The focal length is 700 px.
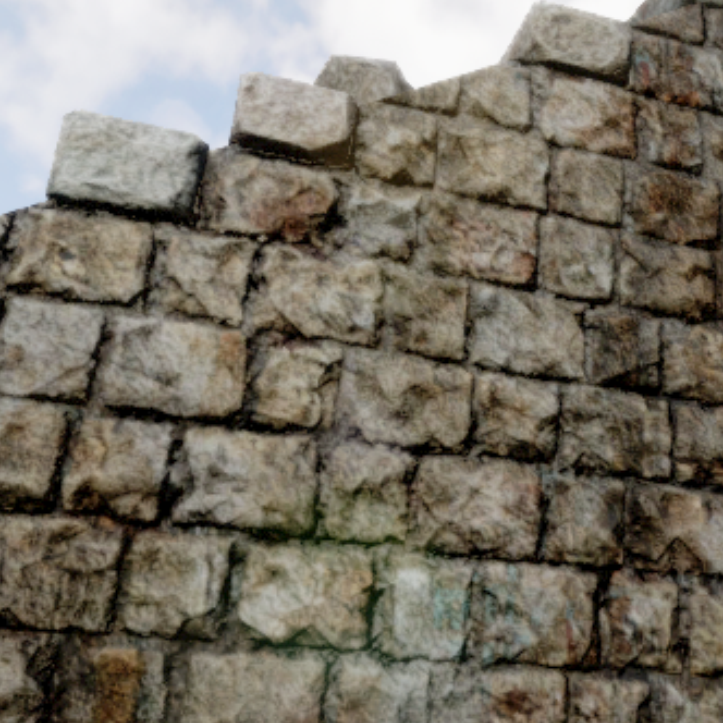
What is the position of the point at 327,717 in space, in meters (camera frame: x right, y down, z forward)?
(-0.14, 1.55, 3.06)

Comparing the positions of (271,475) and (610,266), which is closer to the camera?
(271,475)

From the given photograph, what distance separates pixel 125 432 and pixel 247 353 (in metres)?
0.65

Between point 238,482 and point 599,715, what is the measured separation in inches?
80.5

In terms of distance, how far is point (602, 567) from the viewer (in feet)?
11.4

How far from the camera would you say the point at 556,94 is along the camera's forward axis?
412 cm

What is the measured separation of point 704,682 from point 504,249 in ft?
7.98

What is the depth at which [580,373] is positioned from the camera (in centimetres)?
372

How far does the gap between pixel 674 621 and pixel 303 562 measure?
6.27 ft

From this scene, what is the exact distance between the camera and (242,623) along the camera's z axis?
3.07m

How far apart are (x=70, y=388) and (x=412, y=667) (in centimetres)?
199

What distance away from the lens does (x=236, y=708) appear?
299cm

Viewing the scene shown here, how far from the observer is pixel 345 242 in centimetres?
360

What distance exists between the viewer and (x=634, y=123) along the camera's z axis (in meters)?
4.19

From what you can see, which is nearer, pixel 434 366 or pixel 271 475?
pixel 271 475

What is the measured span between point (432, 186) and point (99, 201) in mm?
1709

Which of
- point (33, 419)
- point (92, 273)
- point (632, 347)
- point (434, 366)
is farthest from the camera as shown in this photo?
point (632, 347)

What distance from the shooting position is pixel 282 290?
347cm

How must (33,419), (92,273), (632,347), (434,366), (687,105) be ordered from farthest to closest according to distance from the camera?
(687,105), (632,347), (434,366), (92,273), (33,419)

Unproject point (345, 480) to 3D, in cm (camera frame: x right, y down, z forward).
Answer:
(-7, 56, 332)

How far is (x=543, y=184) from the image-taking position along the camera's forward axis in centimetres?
395

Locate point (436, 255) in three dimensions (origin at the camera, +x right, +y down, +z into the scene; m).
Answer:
(0.41, -0.57, 3.70)

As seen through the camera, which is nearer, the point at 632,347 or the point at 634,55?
the point at 632,347
